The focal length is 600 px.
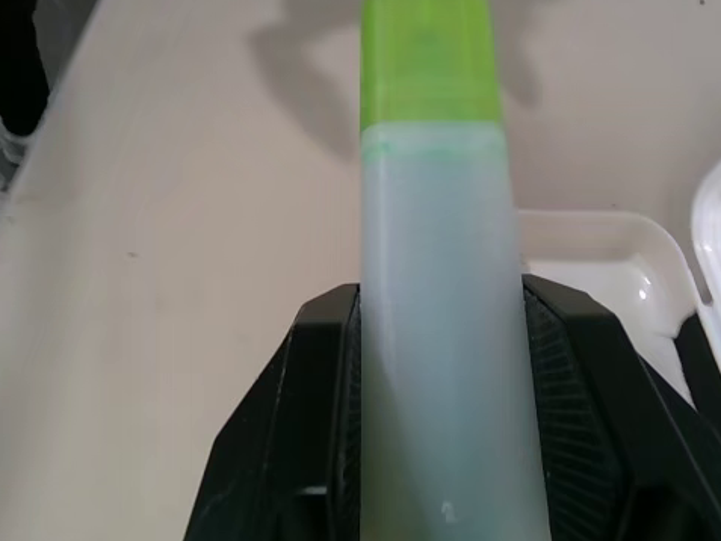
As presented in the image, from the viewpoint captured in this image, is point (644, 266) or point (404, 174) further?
point (644, 266)

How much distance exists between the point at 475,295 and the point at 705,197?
0.122m

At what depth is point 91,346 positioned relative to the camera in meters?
0.170

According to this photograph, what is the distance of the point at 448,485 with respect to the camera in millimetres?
78

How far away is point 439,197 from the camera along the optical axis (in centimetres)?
9.4

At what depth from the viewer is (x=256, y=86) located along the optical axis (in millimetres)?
231

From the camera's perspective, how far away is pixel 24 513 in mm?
147

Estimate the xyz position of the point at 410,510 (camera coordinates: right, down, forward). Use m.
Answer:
(0.007, 0.031, 0.078)

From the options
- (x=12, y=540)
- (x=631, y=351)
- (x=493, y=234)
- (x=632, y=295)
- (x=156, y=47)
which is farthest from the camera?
(x=156, y=47)

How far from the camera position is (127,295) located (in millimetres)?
180

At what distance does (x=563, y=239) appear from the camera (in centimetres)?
18.8

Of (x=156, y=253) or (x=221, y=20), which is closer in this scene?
(x=156, y=253)

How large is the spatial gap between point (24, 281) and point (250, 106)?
0.098 meters

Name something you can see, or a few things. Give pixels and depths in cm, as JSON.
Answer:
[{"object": "green marker", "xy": [439, 328], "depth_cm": 8.6}]

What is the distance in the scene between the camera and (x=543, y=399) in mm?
79

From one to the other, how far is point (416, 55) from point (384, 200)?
28 mm

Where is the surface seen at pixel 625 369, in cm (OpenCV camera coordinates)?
(3.1, 1.1, 6.7)
